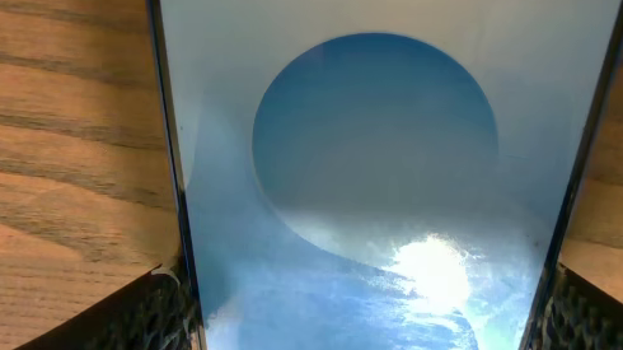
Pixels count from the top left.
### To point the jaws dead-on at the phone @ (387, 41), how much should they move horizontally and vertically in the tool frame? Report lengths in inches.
right 0.2 and up 2.2

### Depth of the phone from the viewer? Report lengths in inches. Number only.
2.8

